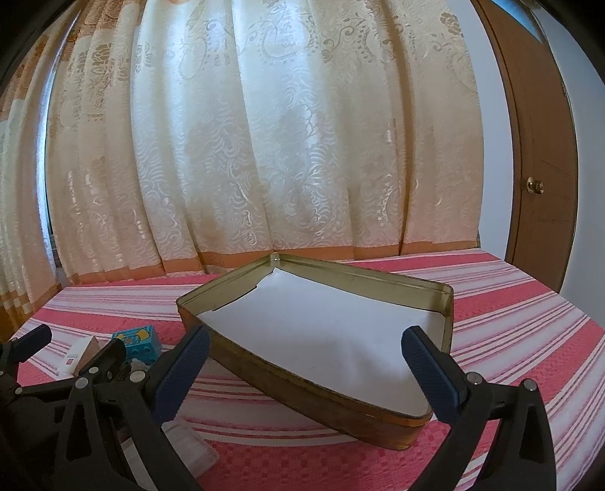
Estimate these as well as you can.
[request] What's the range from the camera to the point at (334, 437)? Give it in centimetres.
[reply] About 14.1cm
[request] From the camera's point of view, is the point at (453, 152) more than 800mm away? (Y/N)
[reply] N
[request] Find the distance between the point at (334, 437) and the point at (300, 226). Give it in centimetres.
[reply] About 36.2cm
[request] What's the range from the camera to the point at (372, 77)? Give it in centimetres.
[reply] About 32.3cm
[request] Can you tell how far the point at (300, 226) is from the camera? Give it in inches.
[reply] About 17.3in
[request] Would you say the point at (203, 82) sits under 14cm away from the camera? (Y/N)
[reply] N
